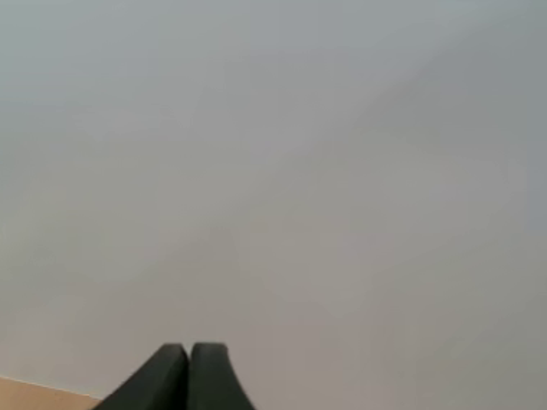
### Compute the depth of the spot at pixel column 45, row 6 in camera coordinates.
Approx. 0.247 meters

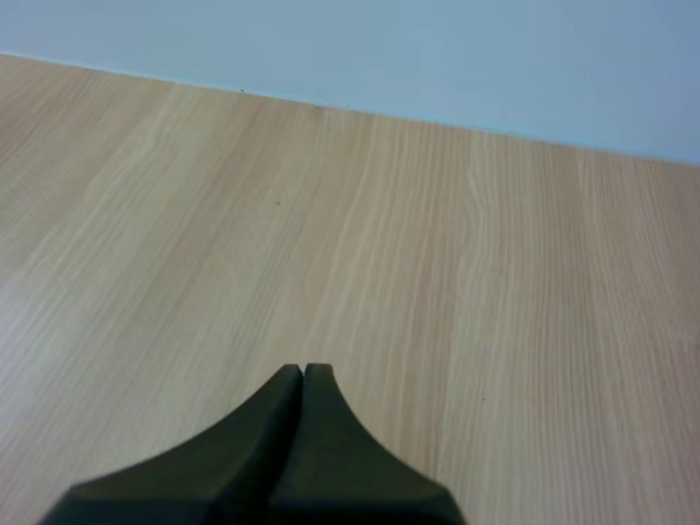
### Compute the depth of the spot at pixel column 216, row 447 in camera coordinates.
Approx. 0.067 meters

